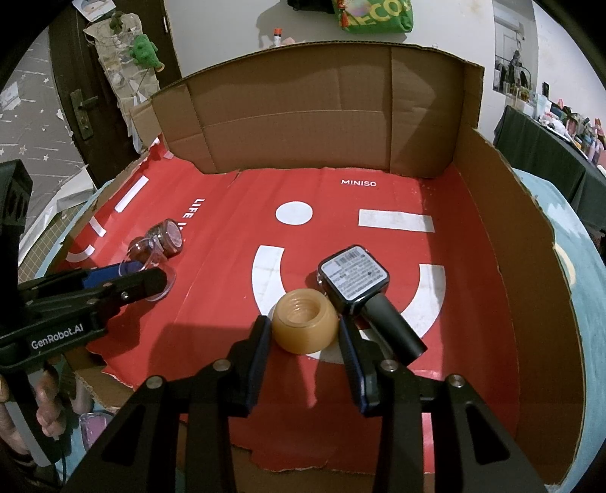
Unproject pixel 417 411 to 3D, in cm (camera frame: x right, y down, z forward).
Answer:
(3.1, 4.1, 4.9)

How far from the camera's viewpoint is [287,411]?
10.2 centimetres

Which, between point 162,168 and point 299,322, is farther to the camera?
point 162,168

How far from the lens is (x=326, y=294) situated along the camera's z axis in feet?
0.467

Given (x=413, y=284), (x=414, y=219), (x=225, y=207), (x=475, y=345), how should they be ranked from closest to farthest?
(x=475, y=345)
(x=413, y=284)
(x=414, y=219)
(x=225, y=207)

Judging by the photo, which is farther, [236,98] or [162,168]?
[162,168]

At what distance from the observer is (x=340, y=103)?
6.97 inches

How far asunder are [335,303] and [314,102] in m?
0.183

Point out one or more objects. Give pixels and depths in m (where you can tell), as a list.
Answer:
- label (360, 284): 0.122 m
- tan round cap (305, 325): 0.106 m
- cup (151, 265)

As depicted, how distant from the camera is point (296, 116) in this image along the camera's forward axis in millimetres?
198

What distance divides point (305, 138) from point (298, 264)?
0.140 metres

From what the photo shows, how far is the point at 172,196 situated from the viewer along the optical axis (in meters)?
0.239

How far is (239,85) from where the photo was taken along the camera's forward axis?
0.178m

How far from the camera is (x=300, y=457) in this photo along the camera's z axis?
0.080 metres

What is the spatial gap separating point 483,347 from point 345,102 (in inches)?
8.71

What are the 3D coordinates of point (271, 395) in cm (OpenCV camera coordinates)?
(-1.7, 7.1, 10.9)

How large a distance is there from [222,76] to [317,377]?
0.274 m

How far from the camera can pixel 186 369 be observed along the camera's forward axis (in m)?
0.120
